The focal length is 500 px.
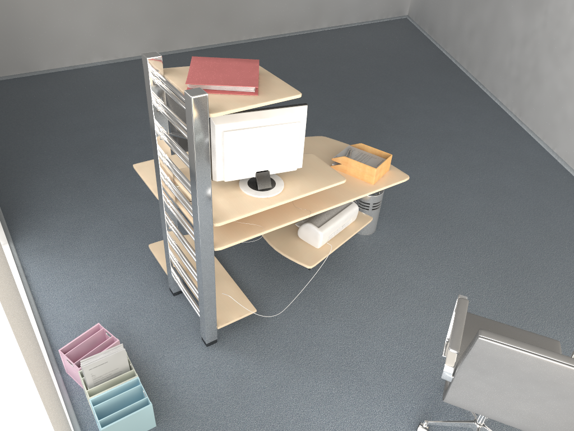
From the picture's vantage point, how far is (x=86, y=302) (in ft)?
10.3

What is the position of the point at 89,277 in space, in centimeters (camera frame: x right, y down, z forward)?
(-131, 41, 330)

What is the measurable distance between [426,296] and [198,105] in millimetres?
2114

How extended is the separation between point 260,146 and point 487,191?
2.69 metres

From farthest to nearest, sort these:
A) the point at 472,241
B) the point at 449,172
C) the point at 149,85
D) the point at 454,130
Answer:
the point at 454,130 > the point at 449,172 > the point at 472,241 > the point at 149,85

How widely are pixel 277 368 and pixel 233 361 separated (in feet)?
0.83

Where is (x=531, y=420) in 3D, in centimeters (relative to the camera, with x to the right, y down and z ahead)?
(99, 83, 202)

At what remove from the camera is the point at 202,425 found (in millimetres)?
2531

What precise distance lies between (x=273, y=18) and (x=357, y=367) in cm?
582

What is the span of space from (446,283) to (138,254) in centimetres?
217

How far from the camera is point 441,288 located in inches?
135

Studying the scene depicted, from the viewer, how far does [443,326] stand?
3.15 meters

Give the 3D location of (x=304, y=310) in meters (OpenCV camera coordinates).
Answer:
(0.11, 0.61, 3.19)

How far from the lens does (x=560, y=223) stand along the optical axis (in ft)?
13.5

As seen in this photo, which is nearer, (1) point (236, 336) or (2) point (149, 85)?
(2) point (149, 85)

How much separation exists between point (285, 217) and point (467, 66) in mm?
5107

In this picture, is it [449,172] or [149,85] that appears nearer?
[149,85]

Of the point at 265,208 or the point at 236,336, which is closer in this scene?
the point at 265,208

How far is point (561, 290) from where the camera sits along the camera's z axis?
3.48 m

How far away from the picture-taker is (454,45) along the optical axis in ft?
23.3

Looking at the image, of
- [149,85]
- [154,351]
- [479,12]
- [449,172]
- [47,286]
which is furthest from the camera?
[479,12]

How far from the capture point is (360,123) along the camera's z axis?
5.35 m

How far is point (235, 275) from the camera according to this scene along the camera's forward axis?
3405 millimetres
